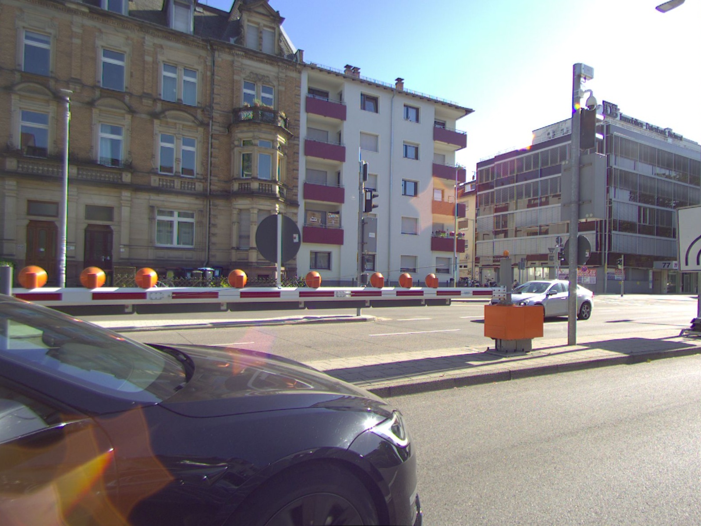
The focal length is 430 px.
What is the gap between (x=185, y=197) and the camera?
25.1 m

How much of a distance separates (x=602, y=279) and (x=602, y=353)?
139ft

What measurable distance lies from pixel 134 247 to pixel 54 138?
20.8 ft

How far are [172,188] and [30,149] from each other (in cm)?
941

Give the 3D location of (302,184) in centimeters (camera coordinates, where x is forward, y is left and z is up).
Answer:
(2836, 313, 494)

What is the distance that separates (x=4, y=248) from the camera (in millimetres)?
21052

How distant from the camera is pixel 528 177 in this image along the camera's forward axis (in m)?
51.3

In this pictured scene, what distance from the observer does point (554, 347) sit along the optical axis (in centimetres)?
734

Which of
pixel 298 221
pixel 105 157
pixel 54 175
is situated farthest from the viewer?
pixel 298 221

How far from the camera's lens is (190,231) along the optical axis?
85.1 ft

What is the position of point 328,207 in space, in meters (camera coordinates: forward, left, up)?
(30.69, 1.54, 3.82)

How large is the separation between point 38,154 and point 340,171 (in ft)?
54.8

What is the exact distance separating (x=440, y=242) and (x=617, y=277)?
968 inches

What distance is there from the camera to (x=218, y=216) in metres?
25.8

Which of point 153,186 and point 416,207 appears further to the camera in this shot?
point 416,207

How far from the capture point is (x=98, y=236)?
23.5 metres

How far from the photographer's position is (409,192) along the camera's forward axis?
32387 mm

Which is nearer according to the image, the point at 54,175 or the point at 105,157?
the point at 54,175

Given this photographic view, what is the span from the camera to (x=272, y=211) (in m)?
25.5

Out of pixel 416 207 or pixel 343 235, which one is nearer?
pixel 343 235

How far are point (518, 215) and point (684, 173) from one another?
66.9ft

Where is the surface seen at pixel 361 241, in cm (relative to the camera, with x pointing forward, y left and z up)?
(1571, -42, 74)

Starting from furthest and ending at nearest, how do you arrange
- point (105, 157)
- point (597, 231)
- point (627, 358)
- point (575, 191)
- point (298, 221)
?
point (597, 231), point (298, 221), point (105, 157), point (575, 191), point (627, 358)
